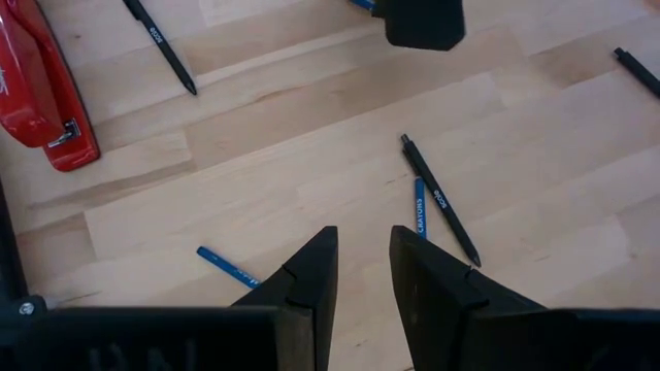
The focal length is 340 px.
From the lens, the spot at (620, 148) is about 14.0 in away.
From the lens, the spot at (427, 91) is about 13.8 in away.
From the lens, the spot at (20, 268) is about 11.3 in away.
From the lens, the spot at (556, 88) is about 14.3 in away.
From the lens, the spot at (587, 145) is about 13.9 in away.
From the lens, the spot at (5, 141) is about 12.1 in away.
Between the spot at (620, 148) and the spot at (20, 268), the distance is 23.4 in.
